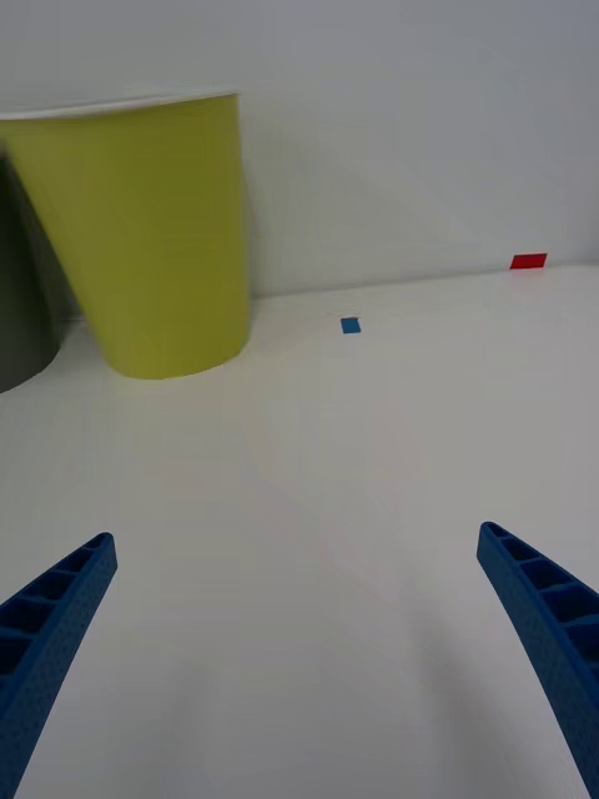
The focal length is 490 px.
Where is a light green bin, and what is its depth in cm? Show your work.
Pixel: (144, 231)
Edges: (117, 104), (145, 379)
Size in pixels = √((145 − 117)² + (379 − 104)²) = 276 px
True size ≈ 23.3 cm
Depth = focal length × true size / size in pixels = 490 × 23.3 / 276 = 41.4 cm
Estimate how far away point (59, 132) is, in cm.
33.3
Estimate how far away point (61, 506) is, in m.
0.340
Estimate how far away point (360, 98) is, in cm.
50.7
